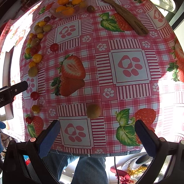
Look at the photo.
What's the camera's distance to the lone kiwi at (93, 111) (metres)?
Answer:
0.146 m.
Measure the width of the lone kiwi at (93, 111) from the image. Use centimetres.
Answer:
2.5 cm.
